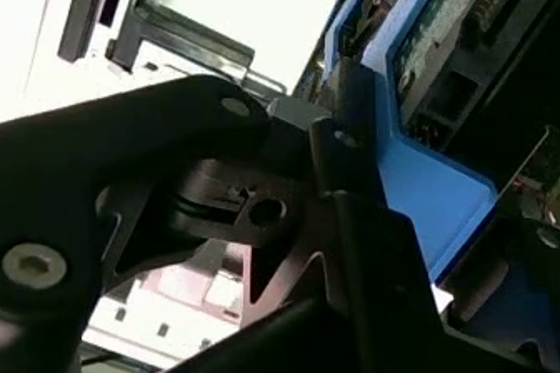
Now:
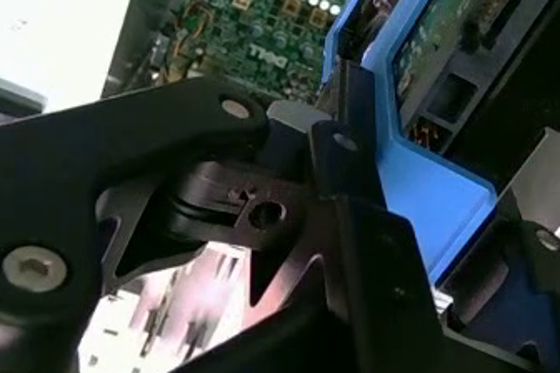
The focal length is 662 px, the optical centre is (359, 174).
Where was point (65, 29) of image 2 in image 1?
out of view
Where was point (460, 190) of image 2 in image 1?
moved
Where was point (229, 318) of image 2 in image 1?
hidden
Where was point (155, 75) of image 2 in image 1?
hidden
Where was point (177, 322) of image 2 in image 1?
hidden
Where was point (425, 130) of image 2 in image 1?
moved
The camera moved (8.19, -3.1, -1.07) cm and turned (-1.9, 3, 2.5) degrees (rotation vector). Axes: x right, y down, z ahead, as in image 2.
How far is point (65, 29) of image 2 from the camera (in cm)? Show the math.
In image 1: out of view, so can't triangulate
Estimated depth ~ 28.5 cm
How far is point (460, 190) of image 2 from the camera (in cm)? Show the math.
In image 1: it moved, so can't triangulate
Estimated depth ~ 12.8 cm
